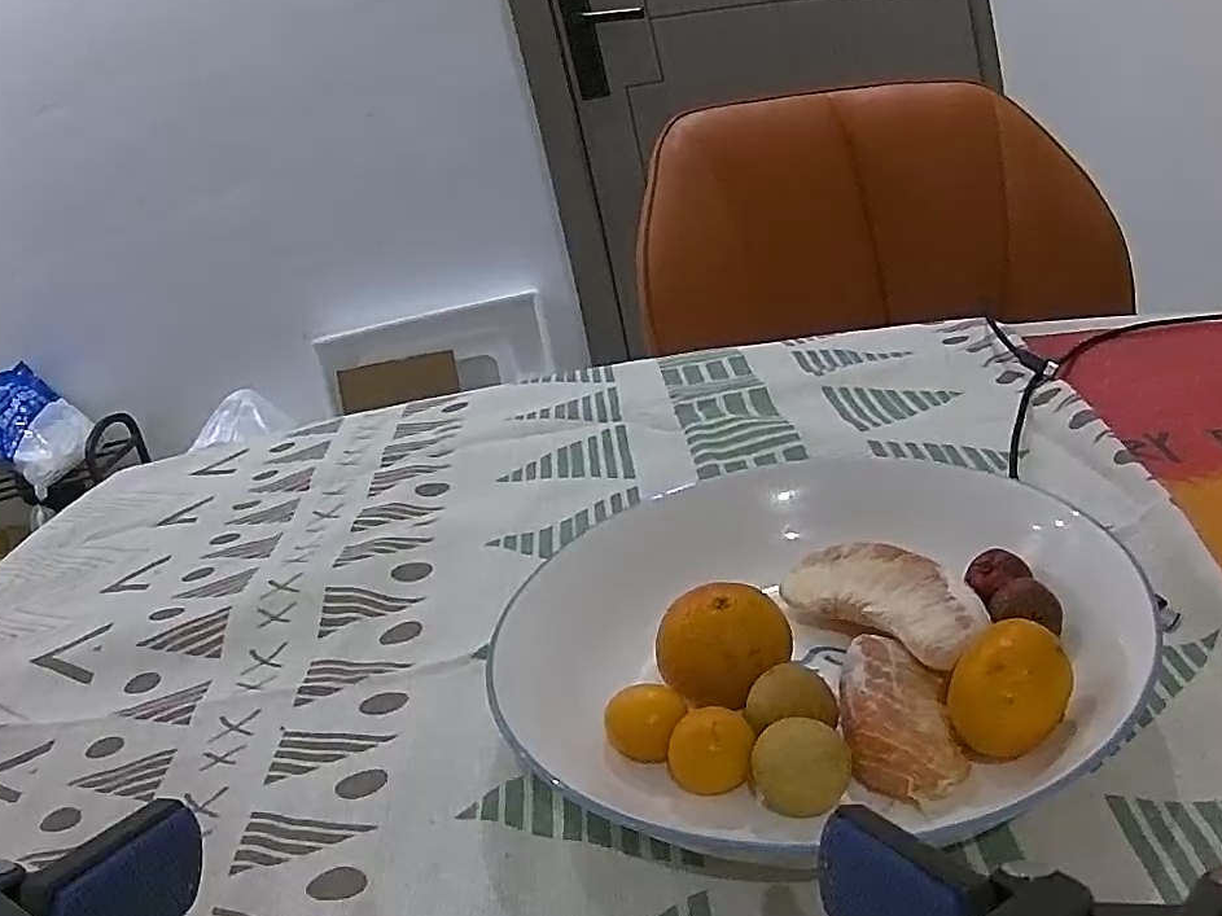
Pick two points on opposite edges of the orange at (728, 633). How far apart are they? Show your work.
Real size ≈ 4.0 cm
Edges: (675, 688), (766, 594)
Size in pixels = √((766 - 675)² + (688 - 594)²) = 131 px
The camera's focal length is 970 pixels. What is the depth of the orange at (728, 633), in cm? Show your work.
Depth = focal length × real size / size in pixels = 970 × 4.0 / 131 = 29.6 cm
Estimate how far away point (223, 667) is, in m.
0.414
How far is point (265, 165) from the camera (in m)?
1.735
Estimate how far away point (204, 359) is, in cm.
194.3
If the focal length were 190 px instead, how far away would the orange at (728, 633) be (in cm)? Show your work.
Depth = focal length × real size / size in pixels = 190 × 4.0 / 131 = 5.8 cm
